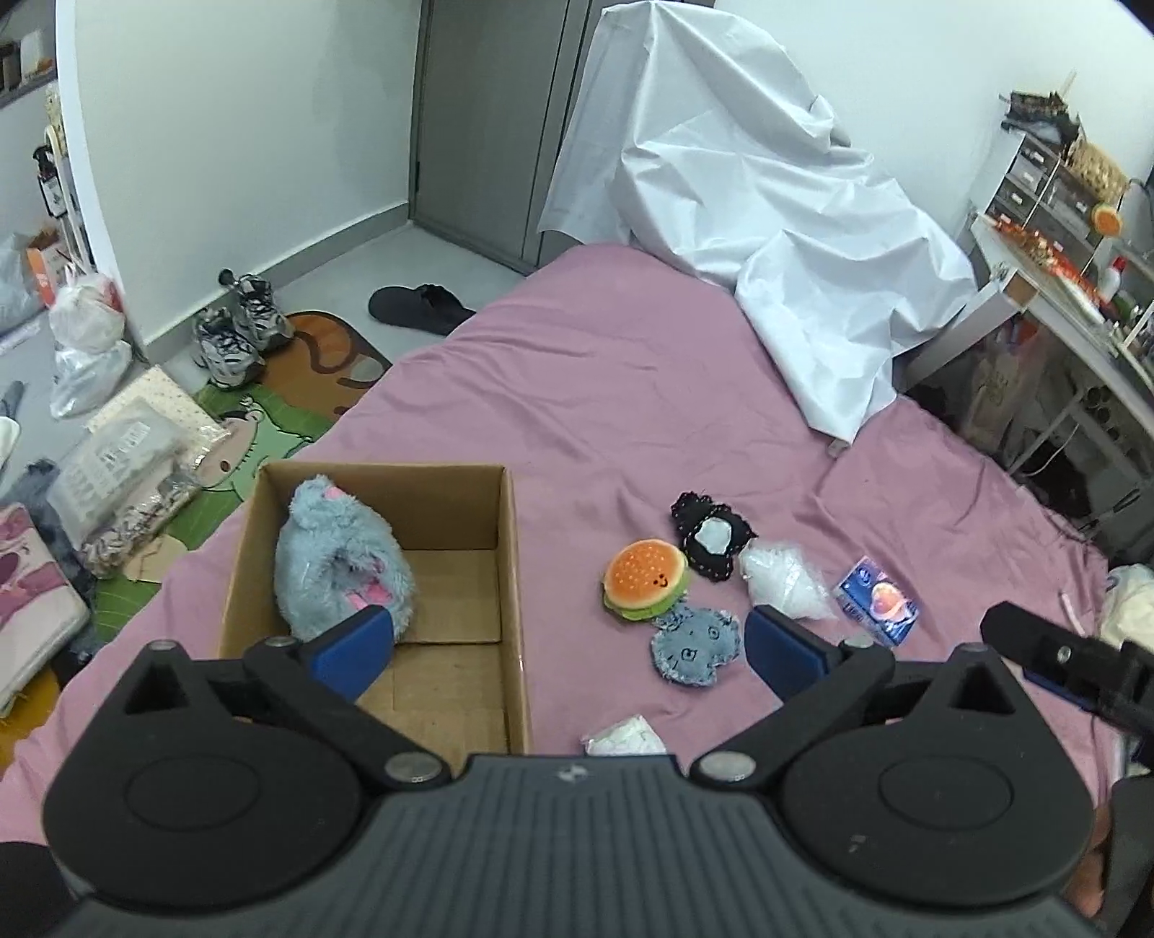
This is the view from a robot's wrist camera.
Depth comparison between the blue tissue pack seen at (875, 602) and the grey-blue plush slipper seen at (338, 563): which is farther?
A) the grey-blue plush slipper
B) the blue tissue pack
B)
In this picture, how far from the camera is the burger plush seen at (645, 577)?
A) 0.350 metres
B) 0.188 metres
A)
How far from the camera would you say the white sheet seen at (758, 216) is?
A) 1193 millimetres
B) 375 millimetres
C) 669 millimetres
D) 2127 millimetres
C)
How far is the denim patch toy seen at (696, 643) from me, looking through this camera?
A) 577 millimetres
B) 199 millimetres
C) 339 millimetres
C)
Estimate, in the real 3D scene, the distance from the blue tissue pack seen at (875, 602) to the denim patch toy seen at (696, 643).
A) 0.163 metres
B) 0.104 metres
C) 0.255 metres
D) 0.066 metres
A)
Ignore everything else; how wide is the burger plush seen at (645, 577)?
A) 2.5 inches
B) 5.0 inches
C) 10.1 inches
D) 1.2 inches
A)
